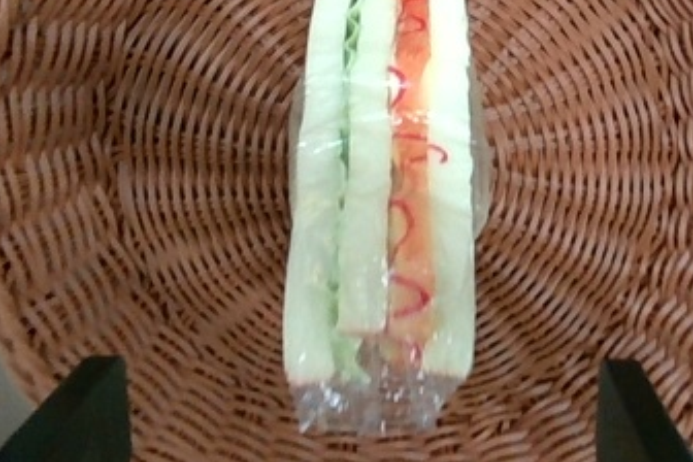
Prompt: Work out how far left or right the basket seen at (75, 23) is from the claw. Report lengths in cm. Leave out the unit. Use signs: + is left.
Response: 10.9

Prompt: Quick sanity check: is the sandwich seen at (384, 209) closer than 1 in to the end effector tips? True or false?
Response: False.

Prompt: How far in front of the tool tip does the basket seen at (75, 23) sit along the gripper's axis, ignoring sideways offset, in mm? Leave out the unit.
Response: 125

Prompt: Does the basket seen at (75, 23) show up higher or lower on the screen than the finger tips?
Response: Higher.

